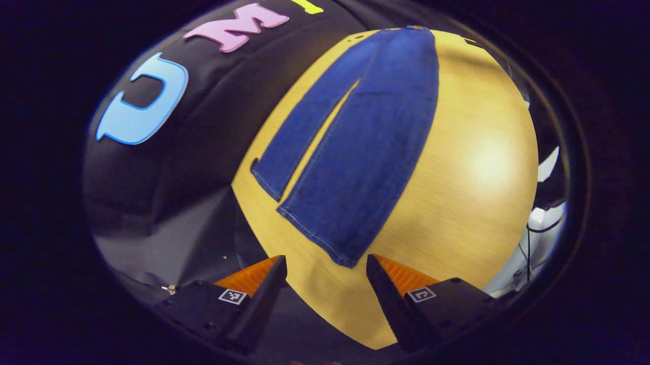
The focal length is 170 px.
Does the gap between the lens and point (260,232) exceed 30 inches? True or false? false
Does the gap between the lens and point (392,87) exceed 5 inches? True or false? true
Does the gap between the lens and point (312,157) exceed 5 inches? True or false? true
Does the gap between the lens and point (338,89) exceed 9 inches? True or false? true
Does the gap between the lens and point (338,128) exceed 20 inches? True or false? false
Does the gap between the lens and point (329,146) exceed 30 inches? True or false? false
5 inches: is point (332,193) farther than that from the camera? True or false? true
